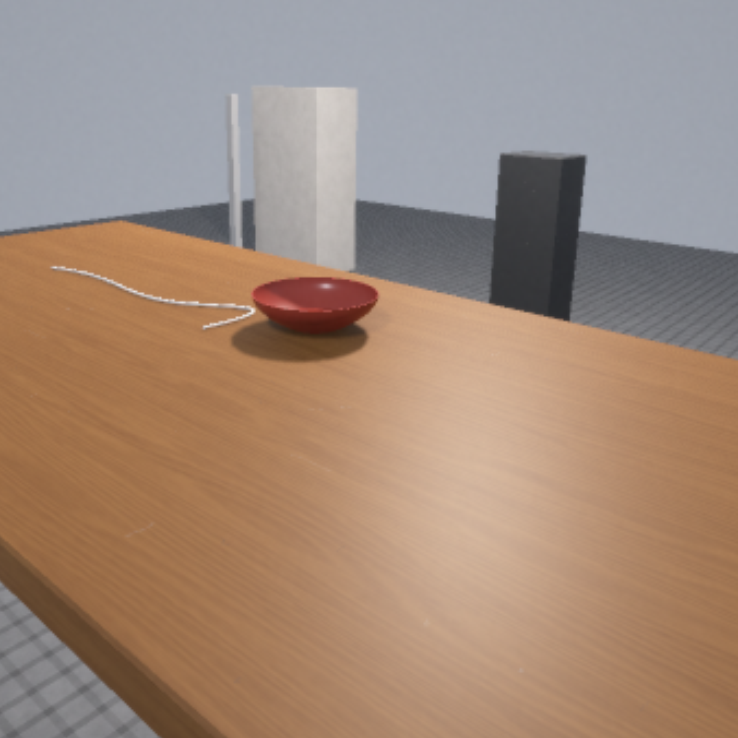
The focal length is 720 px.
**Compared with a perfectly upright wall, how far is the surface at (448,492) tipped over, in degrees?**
90

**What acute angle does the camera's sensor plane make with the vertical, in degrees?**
22

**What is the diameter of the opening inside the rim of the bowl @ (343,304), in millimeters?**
121

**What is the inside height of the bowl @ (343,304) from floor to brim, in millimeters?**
27

